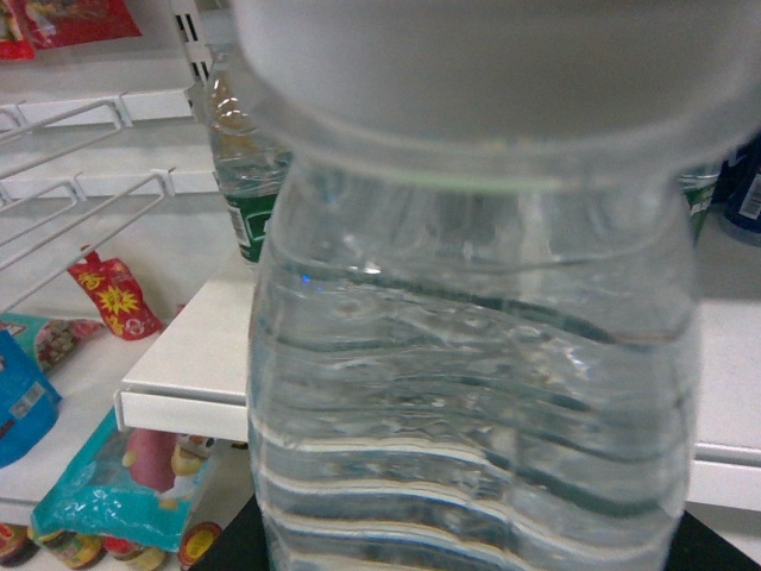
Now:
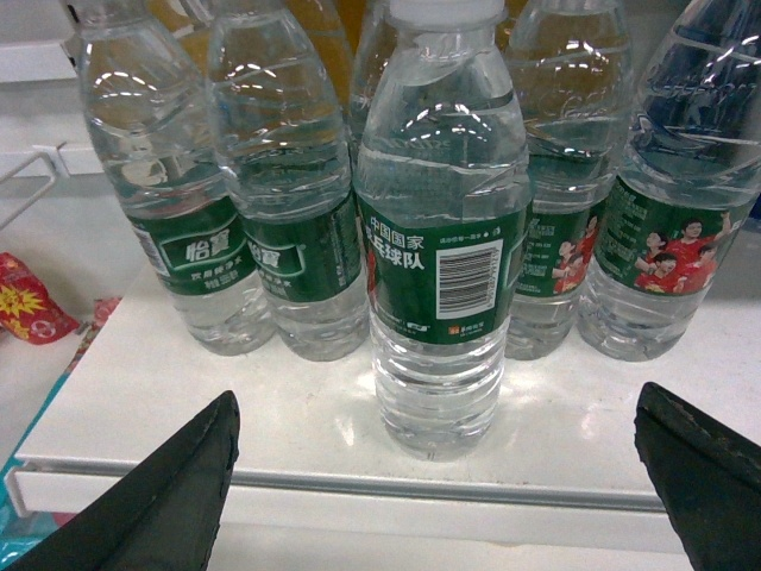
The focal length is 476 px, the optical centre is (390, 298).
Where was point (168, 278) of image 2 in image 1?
[248, 248]
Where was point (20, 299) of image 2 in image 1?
[121, 298]
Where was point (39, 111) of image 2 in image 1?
[159, 143]
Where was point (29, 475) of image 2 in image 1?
[131, 395]
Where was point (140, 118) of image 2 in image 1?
[245, 123]
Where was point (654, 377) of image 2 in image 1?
hidden
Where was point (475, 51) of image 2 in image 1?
moved
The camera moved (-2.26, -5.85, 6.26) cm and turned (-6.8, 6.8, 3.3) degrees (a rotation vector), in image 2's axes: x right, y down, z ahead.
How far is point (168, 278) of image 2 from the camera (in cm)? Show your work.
Same point in image 1: (248, 248)
Lens distortion: small
With the camera's turn undone = (248, 248) rotated by (6.8, -6.8, -3.3) degrees = (176, 197)
Shift in y = 197 − 278 = -81 px
Pixels from centre = 197 − 298 = -101 px
Depth = (focal length × move down − pixels from centre × move ahead) / shift = (476 × (-5.85) − (-101) × 6.26) / (-81) = (-2784.6 − (-632.26)) / (-81) = -2152.34 / (-81) = 26.6 cm
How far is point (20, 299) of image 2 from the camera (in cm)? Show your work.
Same point in image 1: (121, 298)
Lens distortion: small
With the camera's turn undone = (121, 298) rotated by (6.8, -6.8, -3.3) degrees = (38, 258)
Shift in y = 258 − 299 = -41 px
Pixels from centre = 258 − 298 = -40 px
Depth = (focal length × move down − pixels from centre × move ahead) / shift = (476 × (-5.85) − (-40) × 6.26) / (-41) = (-2784.6 − (-250.4)) / (-41) = -2534.2 / (-41) = 61.8 cm
